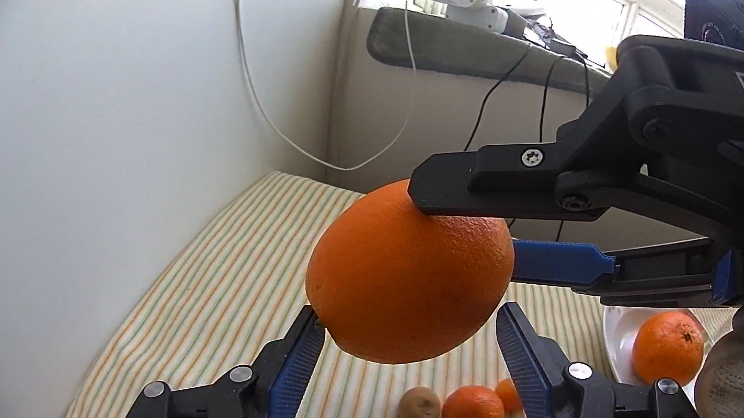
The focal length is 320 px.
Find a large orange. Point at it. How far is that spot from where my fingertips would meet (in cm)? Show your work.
Where the fingertips would meet: at (411, 306), depth: about 13.1 cm
Large orange: at (399, 283), depth: about 8.9 cm
Ahead = object depth - fingertip depth = 8.9 - 13.1 = -4.2 cm
Right of the fingertips: about -0.3 cm
Down from the fingertips: about -1.8 cm
Total distance = sqrt(ahead^2 + right^2 + down^2) = sqrt((-4.2)^2 + (-0.3)^2 + (-1.8)^2) = 4.6 cm
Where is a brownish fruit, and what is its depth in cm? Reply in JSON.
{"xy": [419, 406], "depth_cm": 15.5}
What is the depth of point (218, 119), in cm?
24.4
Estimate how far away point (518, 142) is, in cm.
44.7
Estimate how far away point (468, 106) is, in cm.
43.9
